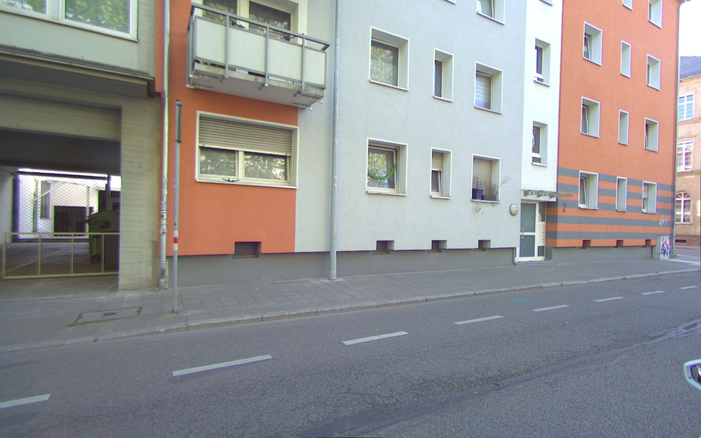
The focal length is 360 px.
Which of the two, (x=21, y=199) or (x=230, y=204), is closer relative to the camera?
(x=230, y=204)

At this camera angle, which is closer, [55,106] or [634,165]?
[55,106]

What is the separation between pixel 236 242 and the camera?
7.93 metres

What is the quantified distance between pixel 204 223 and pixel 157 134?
1.84 meters

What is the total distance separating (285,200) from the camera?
8.10 m

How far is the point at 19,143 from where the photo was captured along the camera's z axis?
990cm

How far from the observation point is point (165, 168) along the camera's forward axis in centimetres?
692

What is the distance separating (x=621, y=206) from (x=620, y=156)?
203 centimetres

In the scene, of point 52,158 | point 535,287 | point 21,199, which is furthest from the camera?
point 21,199

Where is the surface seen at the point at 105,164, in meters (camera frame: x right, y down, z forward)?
(-7.95, -1.77, 11.53)

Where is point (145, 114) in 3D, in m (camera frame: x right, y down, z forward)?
(-4.01, -1.98, 6.94)

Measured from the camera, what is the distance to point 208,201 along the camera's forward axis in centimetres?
733

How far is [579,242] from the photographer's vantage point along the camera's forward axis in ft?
47.3

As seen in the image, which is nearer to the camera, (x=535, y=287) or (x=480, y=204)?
(x=535, y=287)

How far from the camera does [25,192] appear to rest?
18.2 metres

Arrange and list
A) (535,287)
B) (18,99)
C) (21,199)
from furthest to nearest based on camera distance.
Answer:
(21,199), (535,287), (18,99)

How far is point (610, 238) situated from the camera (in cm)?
1515

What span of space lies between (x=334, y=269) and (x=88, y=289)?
195 inches

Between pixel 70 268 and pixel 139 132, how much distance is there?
13.4ft

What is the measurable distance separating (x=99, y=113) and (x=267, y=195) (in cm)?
352

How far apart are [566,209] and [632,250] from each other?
5.86 metres

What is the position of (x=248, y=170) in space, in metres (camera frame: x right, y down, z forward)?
(-2.36, -1.11, 8.10)

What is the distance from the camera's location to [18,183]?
1716 cm
